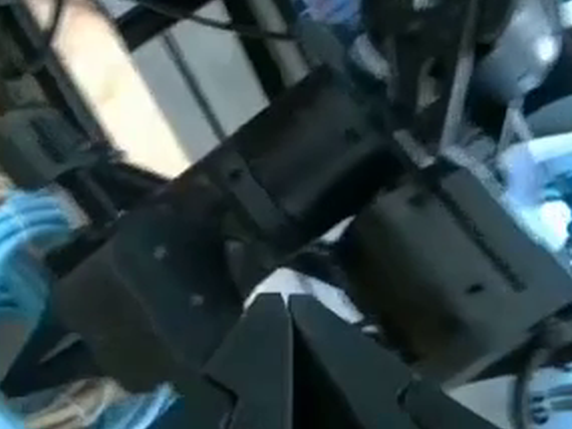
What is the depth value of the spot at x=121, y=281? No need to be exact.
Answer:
approx. 20 centimetres
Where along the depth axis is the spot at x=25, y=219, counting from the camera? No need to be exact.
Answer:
approx. 29 centimetres
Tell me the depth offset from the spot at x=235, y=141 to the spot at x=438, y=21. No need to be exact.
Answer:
approx. -4 centimetres
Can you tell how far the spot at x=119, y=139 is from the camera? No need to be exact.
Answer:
approx. 53 centimetres
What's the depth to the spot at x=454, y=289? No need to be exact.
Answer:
approx. 22 centimetres
